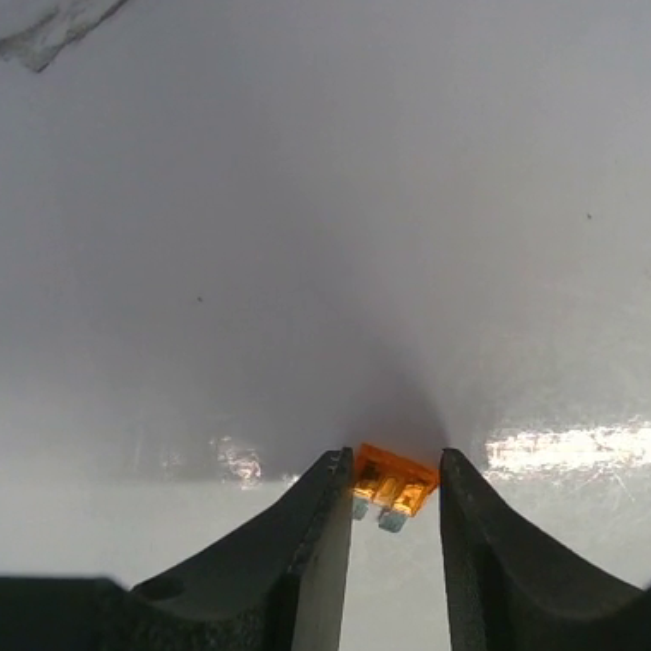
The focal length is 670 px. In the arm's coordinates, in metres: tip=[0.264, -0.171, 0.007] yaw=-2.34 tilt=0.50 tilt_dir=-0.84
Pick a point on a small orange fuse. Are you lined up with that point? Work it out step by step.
Small orange fuse: pixel (393, 485)
Where the gripper would land: (367, 457)
Error right in the image ~ 0.006 m
Error up in the image ~ -0.006 m
Image right, in the arm's axes = (cos(yaw), sin(yaw)) = (cos(-2.34), sin(-2.34)) = (-0.696, -0.718)
Image up, in the arm's axes = (-sin(yaw), cos(yaw)) = (0.718, -0.696)
Move = error right * image right + error up * image up = 0.006 * (-0.696, -0.718) + (-0.006) * (0.718, -0.696) = (-0.008, 0.000) m
Goal = tip + move = (0.264, -0.171) + (-0.008, 0.000) = (0.256, -0.171) m
Distance to move = sqrt((-0.008)**2 + 0.000**2) = 0.008 m
Lined up (within 0.02 m)? 0.008 < 0.02, so yes
